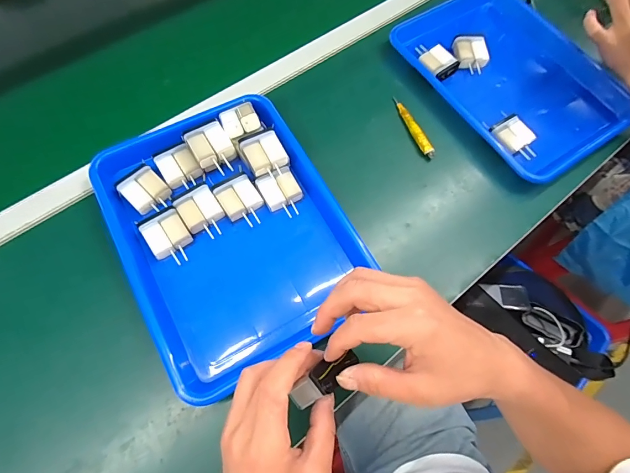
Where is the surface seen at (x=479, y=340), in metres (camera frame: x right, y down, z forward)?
(0.123, 0.078, 0.269)

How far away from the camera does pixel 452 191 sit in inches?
19.61

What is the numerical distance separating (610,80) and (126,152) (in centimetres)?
70.3

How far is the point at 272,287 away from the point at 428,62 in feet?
1.377

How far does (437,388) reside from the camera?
246mm

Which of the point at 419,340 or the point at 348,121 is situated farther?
the point at 348,121

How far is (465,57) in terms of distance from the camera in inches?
22.16

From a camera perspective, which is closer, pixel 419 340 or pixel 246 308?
pixel 419 340

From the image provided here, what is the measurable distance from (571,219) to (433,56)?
1.828 ft

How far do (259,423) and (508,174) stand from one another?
46.4 cm

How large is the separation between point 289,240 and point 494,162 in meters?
0.317

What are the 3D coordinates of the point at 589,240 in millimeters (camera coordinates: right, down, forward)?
(632, 8, 828)

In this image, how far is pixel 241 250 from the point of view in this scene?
437 millimetres

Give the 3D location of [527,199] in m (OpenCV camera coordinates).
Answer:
(0.294, -0.051, 0.499)

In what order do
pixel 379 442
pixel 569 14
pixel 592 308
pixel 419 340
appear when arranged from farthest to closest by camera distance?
pixel 592 308 → pixel 569 14 → pixel 379 442 → pixel 419 340

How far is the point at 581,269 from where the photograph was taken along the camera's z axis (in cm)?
90.4

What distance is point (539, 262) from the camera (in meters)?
1.168

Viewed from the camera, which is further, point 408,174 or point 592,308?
point 592,308

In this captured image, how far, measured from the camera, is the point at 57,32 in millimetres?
1477

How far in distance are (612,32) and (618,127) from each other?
131mm

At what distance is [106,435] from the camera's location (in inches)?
14.75

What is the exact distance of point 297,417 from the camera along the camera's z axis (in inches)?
12.21

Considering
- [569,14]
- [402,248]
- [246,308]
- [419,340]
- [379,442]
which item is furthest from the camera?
[569,14]
